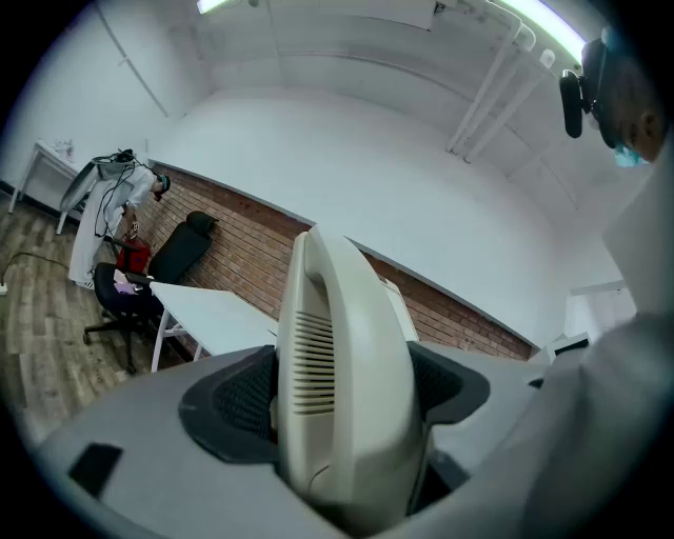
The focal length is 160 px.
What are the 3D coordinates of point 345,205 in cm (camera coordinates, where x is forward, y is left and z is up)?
(100.9, -5.2, 41.5)

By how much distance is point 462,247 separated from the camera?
0.98m

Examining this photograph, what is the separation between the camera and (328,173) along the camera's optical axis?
3.472ft

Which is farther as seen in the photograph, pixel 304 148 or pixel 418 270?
pixel 304 148

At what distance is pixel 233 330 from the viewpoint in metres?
0.59

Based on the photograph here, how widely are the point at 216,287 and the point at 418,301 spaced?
1490 mm

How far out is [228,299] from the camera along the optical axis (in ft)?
2.83

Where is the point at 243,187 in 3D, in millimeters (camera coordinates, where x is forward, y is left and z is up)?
(1031, 716, 614)

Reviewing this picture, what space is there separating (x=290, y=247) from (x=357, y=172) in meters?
0.75

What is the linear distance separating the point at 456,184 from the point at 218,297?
76.76 inches

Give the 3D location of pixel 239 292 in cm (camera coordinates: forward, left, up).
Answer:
(102.7, 70.4, -17.0)

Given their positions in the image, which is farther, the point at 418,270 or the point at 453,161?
the point at 453,161

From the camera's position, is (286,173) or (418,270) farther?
(286,173)

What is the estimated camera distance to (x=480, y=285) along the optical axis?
93.3cm

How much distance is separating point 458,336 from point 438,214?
0.94 m

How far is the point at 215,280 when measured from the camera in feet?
3.40

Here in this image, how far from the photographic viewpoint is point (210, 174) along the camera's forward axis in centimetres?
106.5

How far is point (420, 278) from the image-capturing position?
38.18 inches

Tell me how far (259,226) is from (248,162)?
58.7 centimetres

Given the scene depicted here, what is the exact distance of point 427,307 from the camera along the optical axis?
40.84 inches

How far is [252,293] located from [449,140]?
7.637 feet
